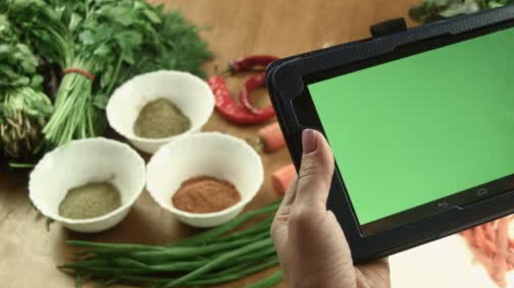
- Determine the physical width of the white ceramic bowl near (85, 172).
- 0.097 metres.
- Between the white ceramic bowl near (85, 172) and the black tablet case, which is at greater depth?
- The white ceramic bowl.
